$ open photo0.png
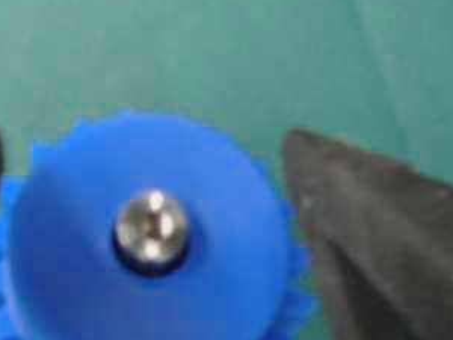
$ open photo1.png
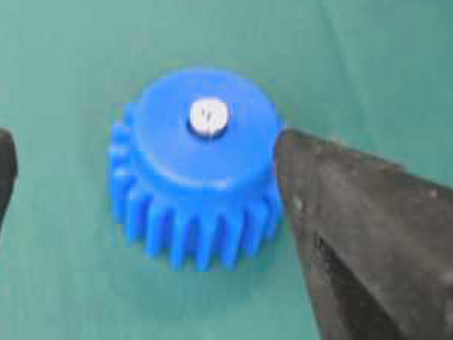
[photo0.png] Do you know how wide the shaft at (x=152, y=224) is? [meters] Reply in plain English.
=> 0.014 m
